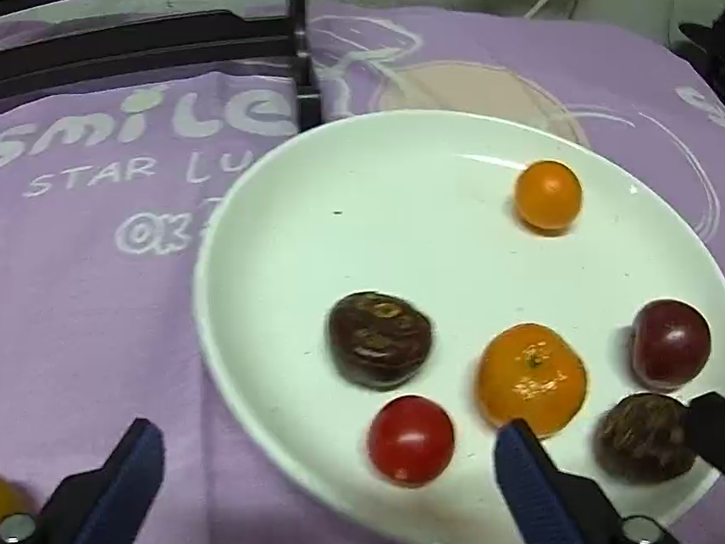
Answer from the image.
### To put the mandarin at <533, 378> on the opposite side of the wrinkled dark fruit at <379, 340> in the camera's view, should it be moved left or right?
Left

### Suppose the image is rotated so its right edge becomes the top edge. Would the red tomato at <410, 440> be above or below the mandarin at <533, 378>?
Below

